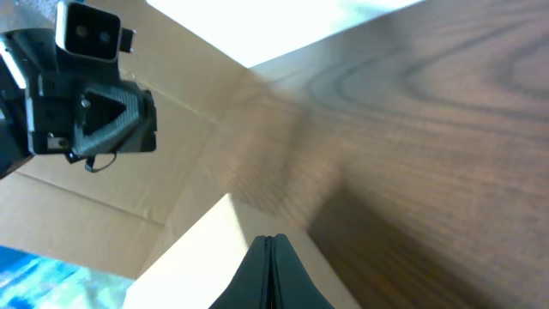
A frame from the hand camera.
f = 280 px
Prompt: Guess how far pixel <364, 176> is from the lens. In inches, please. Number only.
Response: 10.4

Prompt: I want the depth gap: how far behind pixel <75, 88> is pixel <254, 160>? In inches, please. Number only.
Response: 11.7

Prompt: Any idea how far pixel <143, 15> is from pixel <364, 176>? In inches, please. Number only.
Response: 33.0

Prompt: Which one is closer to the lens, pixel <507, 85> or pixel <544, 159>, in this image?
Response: pixel <544, 159>

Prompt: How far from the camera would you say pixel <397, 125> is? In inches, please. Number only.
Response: 10.1

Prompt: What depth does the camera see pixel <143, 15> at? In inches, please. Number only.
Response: 32.1

